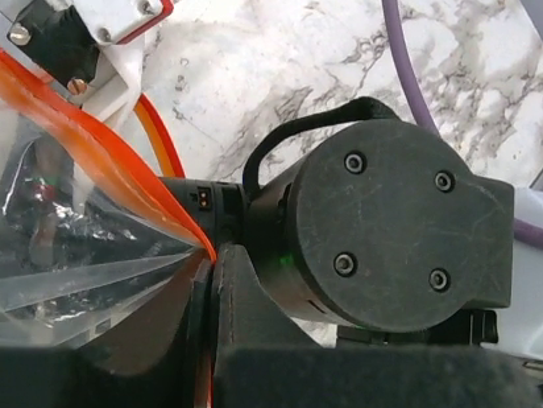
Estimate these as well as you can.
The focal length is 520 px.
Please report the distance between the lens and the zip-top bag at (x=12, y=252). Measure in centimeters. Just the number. 14.9
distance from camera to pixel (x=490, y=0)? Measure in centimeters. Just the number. 51.5
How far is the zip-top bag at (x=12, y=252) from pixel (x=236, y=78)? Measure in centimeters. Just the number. 23.6
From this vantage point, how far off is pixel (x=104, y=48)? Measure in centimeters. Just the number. 13.6
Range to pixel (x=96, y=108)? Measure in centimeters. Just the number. 14.8
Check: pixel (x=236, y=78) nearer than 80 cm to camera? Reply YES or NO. YES.
